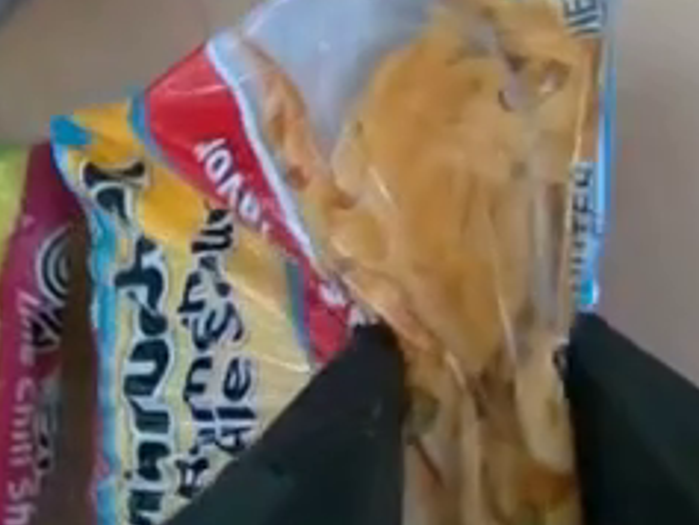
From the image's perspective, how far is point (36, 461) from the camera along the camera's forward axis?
18.2 cm

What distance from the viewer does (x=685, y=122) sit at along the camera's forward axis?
0.15m

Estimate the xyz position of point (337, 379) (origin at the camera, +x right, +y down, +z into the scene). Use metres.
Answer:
(-0.001, 0.011, 0.090)

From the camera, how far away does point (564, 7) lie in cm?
10.7

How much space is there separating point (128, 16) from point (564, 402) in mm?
157

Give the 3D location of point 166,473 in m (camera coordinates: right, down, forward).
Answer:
(-0.026, 0.030, 0.140)

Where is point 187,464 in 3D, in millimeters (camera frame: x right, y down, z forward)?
(-23, 29, 138)

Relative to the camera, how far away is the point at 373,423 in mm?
83

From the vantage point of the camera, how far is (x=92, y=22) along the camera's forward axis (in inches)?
8.68

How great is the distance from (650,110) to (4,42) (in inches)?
6.30

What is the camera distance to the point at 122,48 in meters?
0.21

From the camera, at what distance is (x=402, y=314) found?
101 mm

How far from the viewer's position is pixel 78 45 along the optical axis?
0.730ft

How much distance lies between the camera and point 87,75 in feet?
0.72
